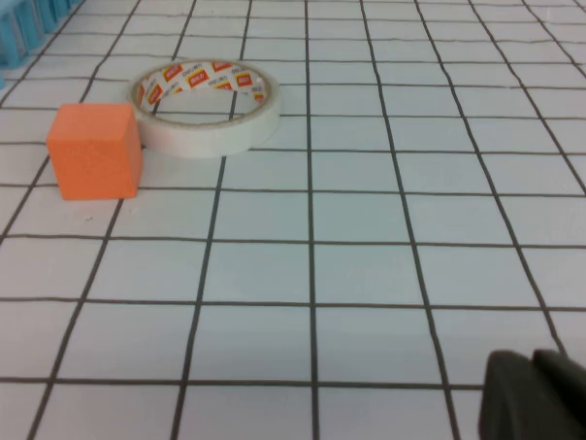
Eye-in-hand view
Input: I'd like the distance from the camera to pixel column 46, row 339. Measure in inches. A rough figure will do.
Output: 9 inches
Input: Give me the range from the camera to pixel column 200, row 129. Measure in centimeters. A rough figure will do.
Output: 30 centimeters
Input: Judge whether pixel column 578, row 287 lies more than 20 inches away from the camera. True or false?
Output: False
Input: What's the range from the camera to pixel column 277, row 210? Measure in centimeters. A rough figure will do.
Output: 28 centimeters
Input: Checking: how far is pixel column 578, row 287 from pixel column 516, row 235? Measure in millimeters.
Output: 37 millimeters
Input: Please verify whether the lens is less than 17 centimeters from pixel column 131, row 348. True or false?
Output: False
